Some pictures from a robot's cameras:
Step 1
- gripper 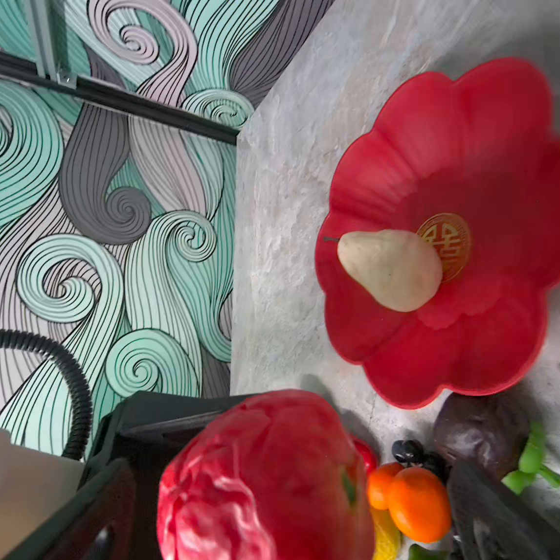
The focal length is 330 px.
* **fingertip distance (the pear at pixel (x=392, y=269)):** 0.207 meters.
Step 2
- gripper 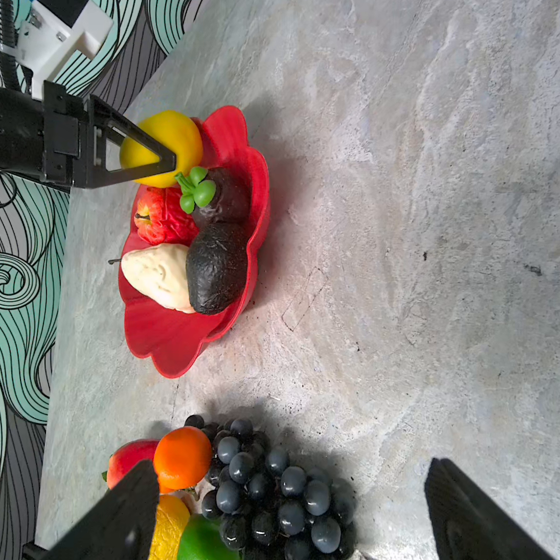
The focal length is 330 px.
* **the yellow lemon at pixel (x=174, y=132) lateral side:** Left.
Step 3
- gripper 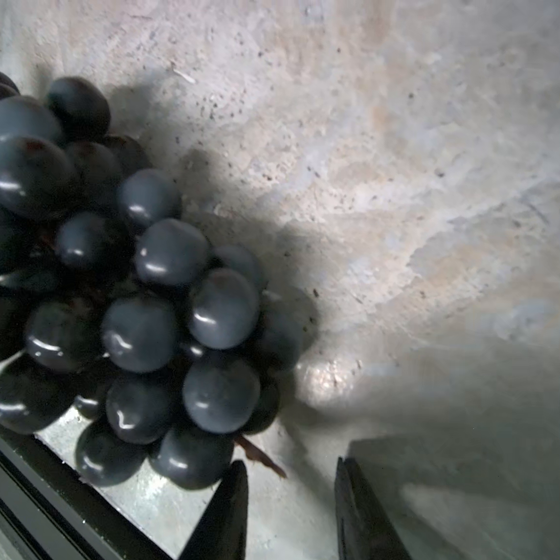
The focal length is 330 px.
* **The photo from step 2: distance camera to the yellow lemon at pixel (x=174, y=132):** 0.306 meters.
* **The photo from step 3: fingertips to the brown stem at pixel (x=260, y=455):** 0.017 meters.
